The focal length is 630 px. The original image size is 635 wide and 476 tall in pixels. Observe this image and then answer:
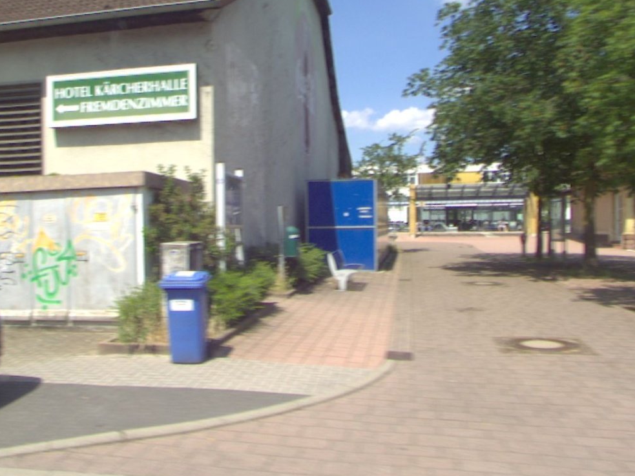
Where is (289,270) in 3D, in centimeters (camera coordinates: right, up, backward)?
(-58, -63, -1270)

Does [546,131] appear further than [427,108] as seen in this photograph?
No

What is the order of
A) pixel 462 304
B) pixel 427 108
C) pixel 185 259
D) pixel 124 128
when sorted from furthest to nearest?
pixel 427 108 > pixel 462 304 > pixel 124 128 > pixel 185 259

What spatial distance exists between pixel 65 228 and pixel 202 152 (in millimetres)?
2914

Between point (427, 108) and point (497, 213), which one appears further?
point (497, 213)

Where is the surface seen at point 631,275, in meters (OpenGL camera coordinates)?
(8.24, -0.95, -18.17)

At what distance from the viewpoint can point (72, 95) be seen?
1087 cm

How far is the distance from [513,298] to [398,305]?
2.43 meters

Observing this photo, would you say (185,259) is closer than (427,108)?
Yes

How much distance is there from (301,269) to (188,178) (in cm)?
442

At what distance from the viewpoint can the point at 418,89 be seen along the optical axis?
1835 cm

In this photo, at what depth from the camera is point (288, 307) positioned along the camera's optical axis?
10.8 meters

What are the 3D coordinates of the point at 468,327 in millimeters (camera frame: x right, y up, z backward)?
(2169, -1254, -9683)

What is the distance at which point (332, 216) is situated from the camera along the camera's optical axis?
18.4 metres

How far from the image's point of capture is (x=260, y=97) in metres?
14.1

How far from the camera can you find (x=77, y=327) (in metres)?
8.72

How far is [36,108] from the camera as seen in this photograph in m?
12.1

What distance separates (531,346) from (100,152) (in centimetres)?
757

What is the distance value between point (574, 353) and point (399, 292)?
650 cm

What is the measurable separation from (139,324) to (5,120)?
241 inches

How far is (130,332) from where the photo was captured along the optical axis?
7.05 metres

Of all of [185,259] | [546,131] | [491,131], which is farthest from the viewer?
[491,131]

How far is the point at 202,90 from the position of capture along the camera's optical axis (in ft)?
35.2
